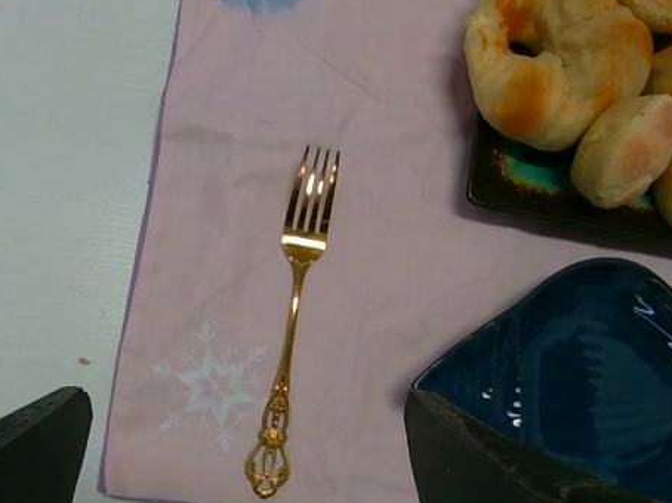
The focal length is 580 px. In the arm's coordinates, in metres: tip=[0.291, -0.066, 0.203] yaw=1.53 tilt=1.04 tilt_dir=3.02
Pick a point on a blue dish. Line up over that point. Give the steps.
Blue dish: pixel (600, 370)
Going straight down, the gripper lands at: (212, 415)
Error right in the image: about 0.226 m
Error up in the image: about 0.026 m
Image right, in the arm's axes = (cos(yaw), sin(yaw)) = (cos(1.53), sin(1.53)) = (0.041, 0.999)
Image up, in the arm's axes = (-sin(yaw), cos(yaw)) = (-0.999, 0.041)
Move = error right * image right + error up * image up = 0.226 * (0.041, 0.999) + 0.026 * (-0.999, 0.041) = (-0.017, 0.227) m
New position = tip + move = (0.291, -0.066) + (-0.017, 0.227) = (0.274, 0.161) m
Length of the move = sqrt((-0.017)^2 + 0.227^2) = 0.228 m
Lined up to begin with (within 0.02 m)? 0.228 >= 0.02, so no
